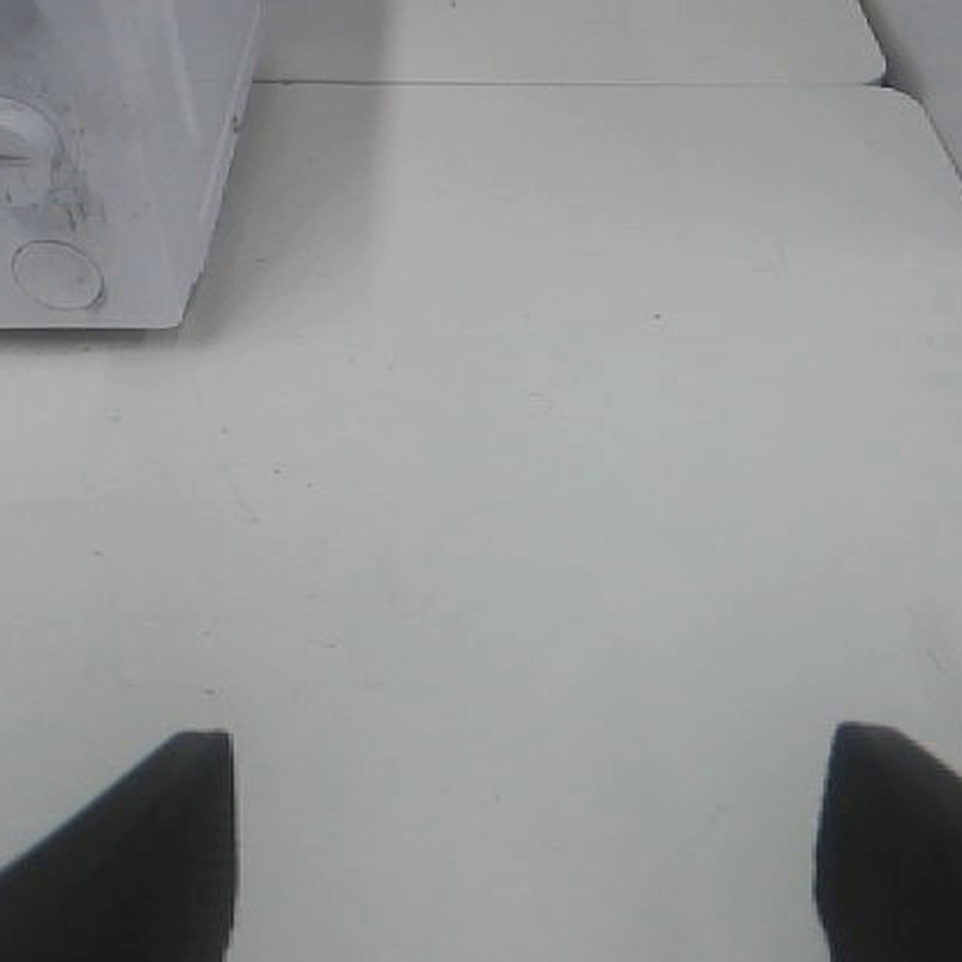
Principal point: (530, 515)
1. Please determine the vector pointing from the gripper's fingertips to the round button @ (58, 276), with components in centimetres along the camera axes (x right, y up, z backward).
-19.8, 13.0, -36.9
